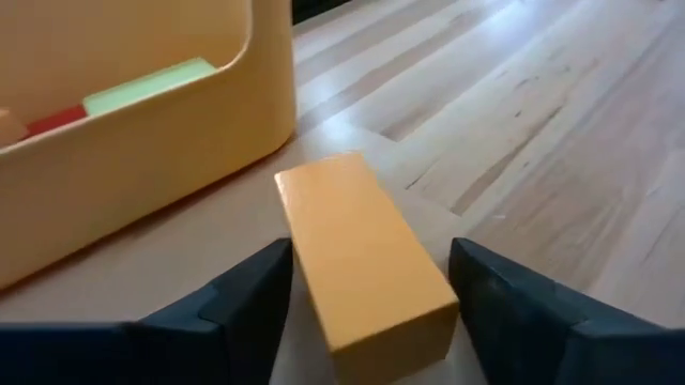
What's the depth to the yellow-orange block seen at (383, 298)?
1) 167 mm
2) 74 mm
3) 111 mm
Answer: 2)
